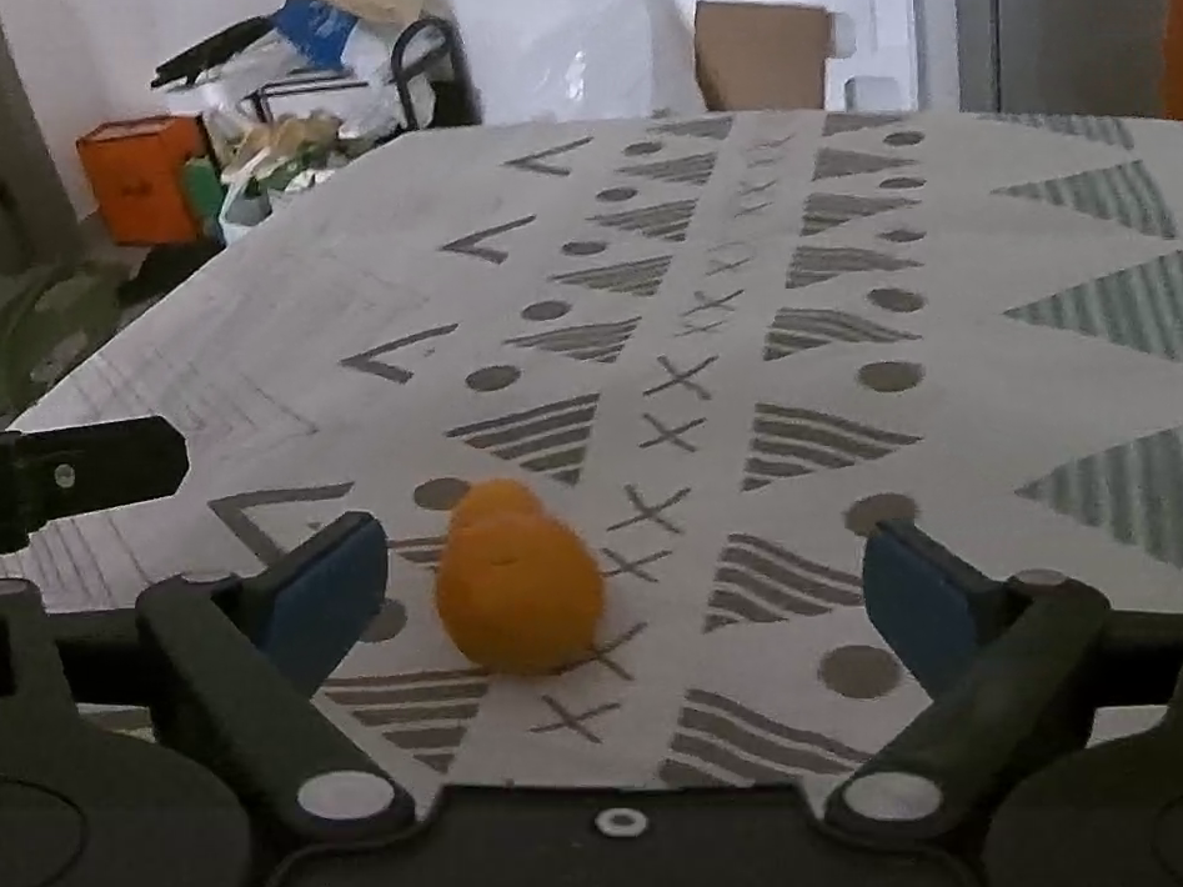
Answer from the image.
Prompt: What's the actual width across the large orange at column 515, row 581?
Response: 39 mm

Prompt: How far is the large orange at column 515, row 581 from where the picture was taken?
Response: 201 mm

